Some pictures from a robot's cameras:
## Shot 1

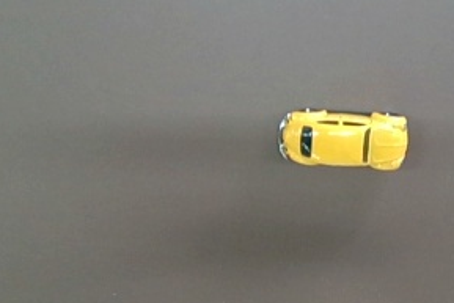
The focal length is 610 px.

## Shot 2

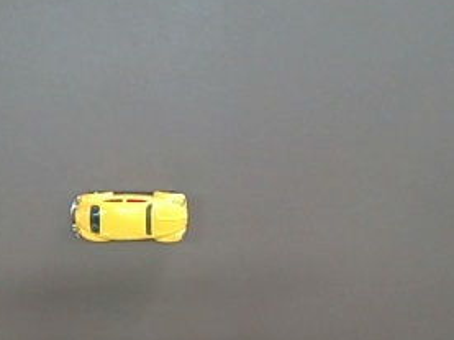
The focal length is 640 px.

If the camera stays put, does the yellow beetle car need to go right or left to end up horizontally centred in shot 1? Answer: left
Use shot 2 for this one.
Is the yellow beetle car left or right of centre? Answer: left
